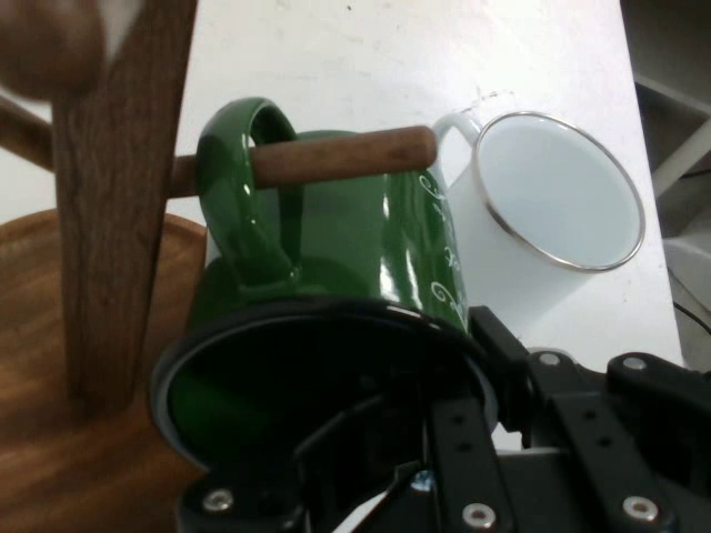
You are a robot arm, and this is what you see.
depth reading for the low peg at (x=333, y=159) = 14.4cm
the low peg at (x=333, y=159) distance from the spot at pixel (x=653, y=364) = 8.3cm
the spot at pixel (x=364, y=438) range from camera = 14.0cm
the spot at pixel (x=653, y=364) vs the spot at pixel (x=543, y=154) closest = The spot at pixel (x=653, y=364)
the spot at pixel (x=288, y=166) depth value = 14.5cm
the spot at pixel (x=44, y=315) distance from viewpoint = 23.9cm
